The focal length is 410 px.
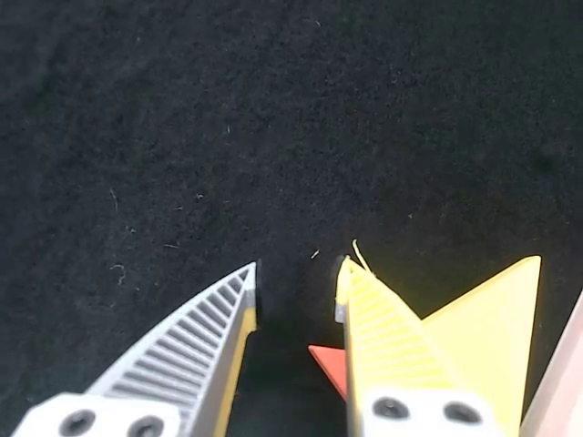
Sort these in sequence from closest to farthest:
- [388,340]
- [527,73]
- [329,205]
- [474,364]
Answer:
1. [388,340]
2. [474,364]
3. [329,205]
4. [527,73]

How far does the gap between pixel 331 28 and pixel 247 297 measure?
112mm

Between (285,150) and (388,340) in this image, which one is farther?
(285,150)

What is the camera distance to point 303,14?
16.5 cm

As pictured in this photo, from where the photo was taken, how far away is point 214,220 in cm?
14.7

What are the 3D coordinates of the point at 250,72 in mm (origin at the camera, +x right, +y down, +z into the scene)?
(-12, -53, 157)

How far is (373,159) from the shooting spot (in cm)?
16.0

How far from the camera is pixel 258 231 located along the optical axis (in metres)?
0.149

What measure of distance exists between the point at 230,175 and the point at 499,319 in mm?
106

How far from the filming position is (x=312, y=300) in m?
0.148

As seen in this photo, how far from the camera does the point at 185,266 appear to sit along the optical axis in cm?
14.3

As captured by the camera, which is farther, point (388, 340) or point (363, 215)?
point (363, 215)

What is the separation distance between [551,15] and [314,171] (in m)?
0.133

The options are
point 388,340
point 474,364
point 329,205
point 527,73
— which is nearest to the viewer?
point 388,340

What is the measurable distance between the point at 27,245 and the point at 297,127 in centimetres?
10.1

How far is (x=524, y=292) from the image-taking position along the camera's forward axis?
14.7cm

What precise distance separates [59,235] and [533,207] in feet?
0.583

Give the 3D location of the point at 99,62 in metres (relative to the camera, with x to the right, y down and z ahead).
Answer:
(-0.065, -0.054, 0.149)

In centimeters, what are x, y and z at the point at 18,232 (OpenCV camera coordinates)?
(-8.7, 0.6, 13.7)

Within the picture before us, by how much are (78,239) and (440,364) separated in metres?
0.116

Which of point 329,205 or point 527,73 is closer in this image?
point 329,205

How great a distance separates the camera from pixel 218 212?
5.81 inches

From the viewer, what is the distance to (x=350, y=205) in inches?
6.14
